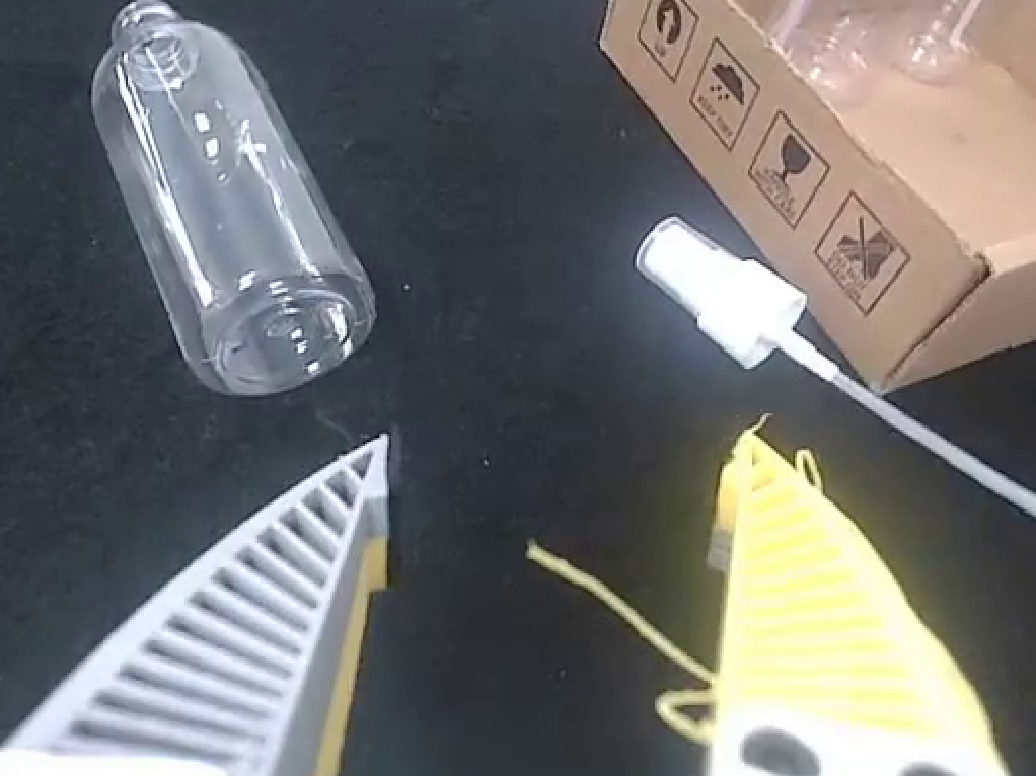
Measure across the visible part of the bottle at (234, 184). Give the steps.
Real span ≈ 4.3 cm
Opposite edges: (136, 233), (299, 152)
Span in pixels = √((299 − 136)² + (233 − 152)²) = 182 px
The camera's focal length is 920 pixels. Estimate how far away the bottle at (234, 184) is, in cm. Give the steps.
Depth = focal length × real span ÷ span in pixels = 920 × 4.3 ÷ 182 = 21.7 cm
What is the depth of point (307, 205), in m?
0.208
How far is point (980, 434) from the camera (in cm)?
23.8
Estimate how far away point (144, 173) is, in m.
0.217
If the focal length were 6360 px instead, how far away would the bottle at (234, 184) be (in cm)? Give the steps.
Depth = focal length × real span ÷ span in pixels = 6360 × 4.3 ÷ 182 = 150.3 cm
